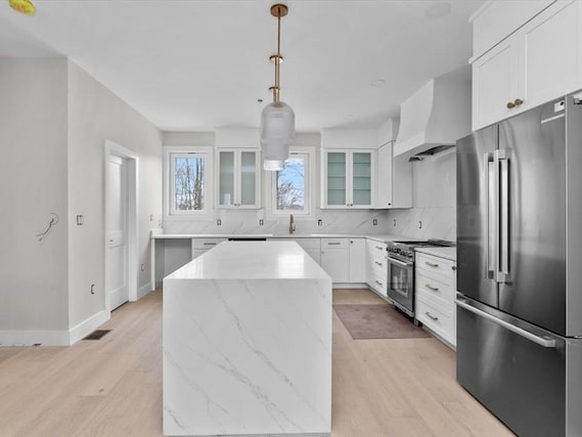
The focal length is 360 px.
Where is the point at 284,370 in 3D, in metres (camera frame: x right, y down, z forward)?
(-0.03, 0.78, 1.82)

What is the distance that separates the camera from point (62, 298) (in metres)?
3.07

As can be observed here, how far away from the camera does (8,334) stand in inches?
120

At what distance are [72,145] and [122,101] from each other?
4.15 feet

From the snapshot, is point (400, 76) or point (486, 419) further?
point (400, 76)

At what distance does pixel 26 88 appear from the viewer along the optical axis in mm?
3053

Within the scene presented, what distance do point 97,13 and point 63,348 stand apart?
106 inches

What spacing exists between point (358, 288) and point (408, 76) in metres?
3.19

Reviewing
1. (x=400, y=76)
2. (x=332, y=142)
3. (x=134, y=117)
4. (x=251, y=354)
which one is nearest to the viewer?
(x=251, y=354)

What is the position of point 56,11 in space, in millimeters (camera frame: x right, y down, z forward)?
(-1583, -1396, 2346)

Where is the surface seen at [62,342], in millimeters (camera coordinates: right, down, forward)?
(-2024, 1098, 3082)

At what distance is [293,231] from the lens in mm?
5856

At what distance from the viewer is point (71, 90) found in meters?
3.11

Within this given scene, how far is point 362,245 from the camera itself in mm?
5450

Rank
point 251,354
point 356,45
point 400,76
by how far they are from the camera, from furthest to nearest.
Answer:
point 400,76 → point 356,45 → point 251,354

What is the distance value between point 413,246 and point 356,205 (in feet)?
6.20

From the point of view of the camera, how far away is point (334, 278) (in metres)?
5.44

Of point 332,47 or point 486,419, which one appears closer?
point 486,419

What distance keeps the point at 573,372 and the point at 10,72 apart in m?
4.44

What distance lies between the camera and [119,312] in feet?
13.7

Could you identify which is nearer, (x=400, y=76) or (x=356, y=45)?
(x=356, y=45)

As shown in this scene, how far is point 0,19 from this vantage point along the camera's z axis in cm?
244

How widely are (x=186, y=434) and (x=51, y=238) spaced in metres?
2.22
